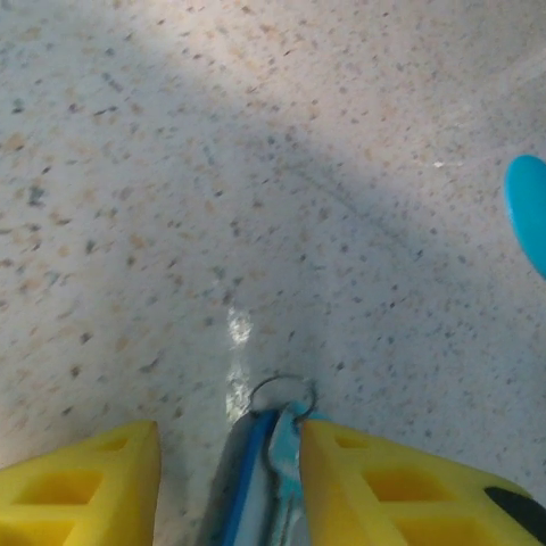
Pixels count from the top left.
Relative to the jaws and in their own frame, the blue-edged key near [254, 489] is 0.6cm to the right, 2.7cm down and 1.0cm forward.
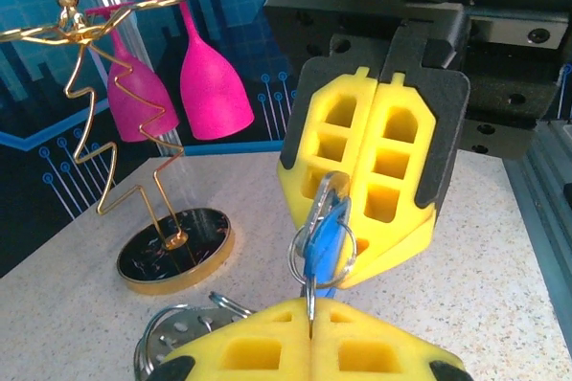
Relative to the jaws and in their own frame, the blue key near [326, 242] is 0.4cm to the right, 1.5cm up and 1.2cm forward.
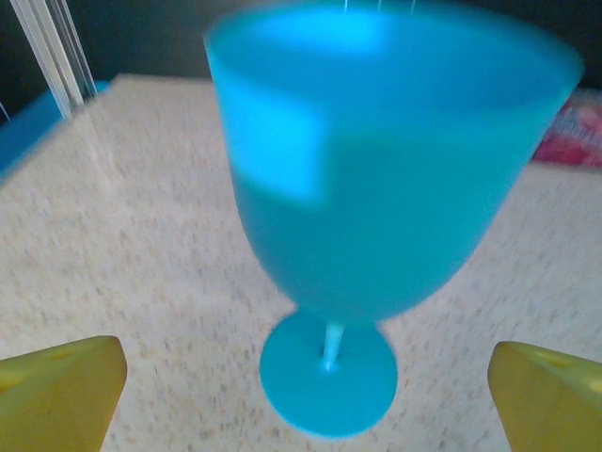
Relative to the jaws and in their own frame, the upright turquoise plastic goblet is 1.2cm to the right, 4.9cm up and 0.6cm back.
